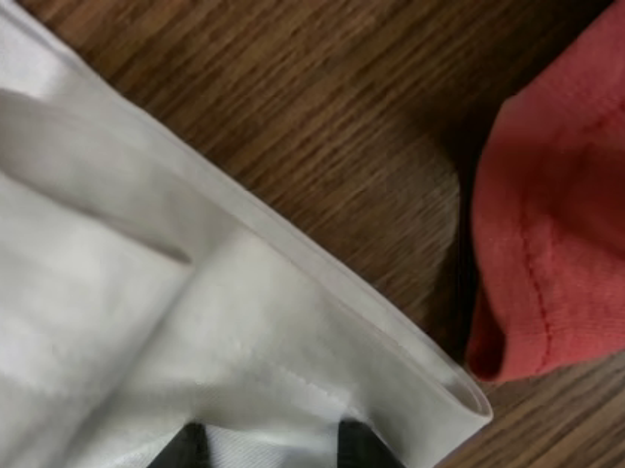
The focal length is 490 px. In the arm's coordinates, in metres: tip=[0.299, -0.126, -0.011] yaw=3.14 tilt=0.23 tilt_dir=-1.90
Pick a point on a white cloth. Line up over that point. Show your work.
White cloth: at (79, 303)
Where the gripper would land: (284, 436)
Gap right in the picture ≈ -0.039 m
Gap up in the picture ≈ 0.028 m
Picture right, in the arm's axes = (cos(yaw), sin(yaw)) = (cos(3.14), sin(3.14)) = (-1.000, 0.002)
Picture up, in the arm's axes = (-sin(yaw), cos(yaw)) = (-0.002, -1.000)
Move = gap right · picture right + gap up · picture up = -0.039 · (-1.000, 0.002) + 0.028 · (-0.002, -1.000) = (0.039, -0.028) m
Goal = tip + move = (0.299, -0.126) + (0.039, -0.028) = (0.338, -0.154) m
Distance to move = √(0.039² + (-0.028)²) = 0.048 m
Already lined up (within 0.02 m)? 0.048 ≥ 0.02, so no
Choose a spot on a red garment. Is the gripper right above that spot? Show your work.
Red garment: at (621, 193)
Where the gripper would land: (284, 436)
Gap right in the picture ≈ 0.051 m
Gap up in the picture ≈ 0.050 m
Picture right, in the arm's axes = (cos(yaw), sin(yaw)) = (cos(3.14), sin(3.14)) = (-1.000, 0.002)
Picture up, in the arm's axes = (-sin(yaw), cos(yaw)) = (-0.002, -1.000)
Move = gap right · picture right + gap up · picture up = 0.051 · (-1.000, 0.002) + 0.050 · (-0.002, -1.000) = (-0.051, -0.050) m
Goal = tip + move = (0.299, -0.126) + (-0.051, -0.050) = (0.248, -0.176) m
Distance to move = √((-0.051)² + (-0.050)²) = 0.071 m
Lined up (within 0.02 m)? 0.071 ≥ 0.02, so no
